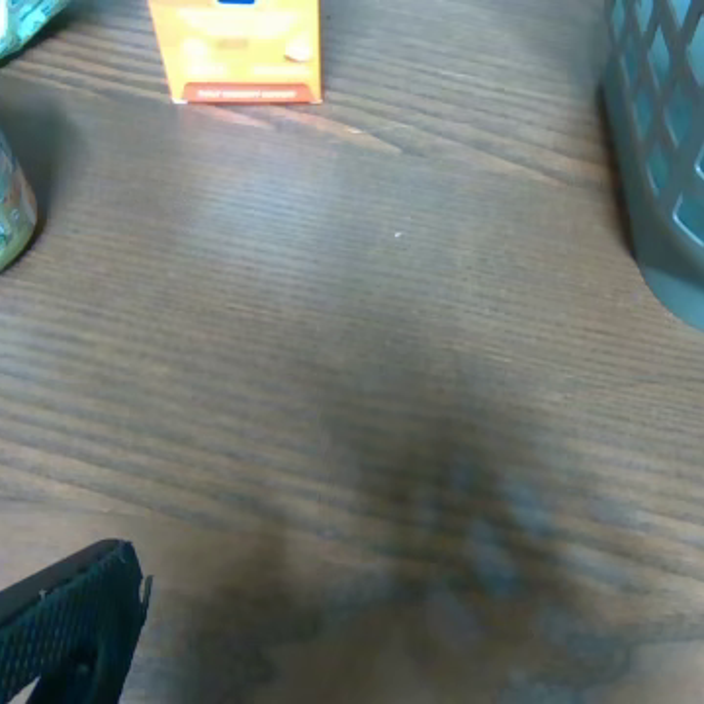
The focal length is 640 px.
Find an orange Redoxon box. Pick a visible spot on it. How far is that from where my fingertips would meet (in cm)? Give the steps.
Where the fingertips would meet: at (441, 578), depth ≈ 9.5 cm
Orange Redoxon box: at (239, 45), depth ≈ 27.0 cm
Ahead = object depth − fingertip depth = 27.0 − 9.5 = 17.5 cm
Right of the fingertips ≈ -8.8 cm
Down from the fingertips ≈ -16.5 cm
Straight-line distance = √(ahead² + right² + down²) = √(17.5² + (-8.8)² + (-16.5)²) = 25.6 cm
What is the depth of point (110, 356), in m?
0.214
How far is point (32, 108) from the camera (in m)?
0.273
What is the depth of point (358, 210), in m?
0.268
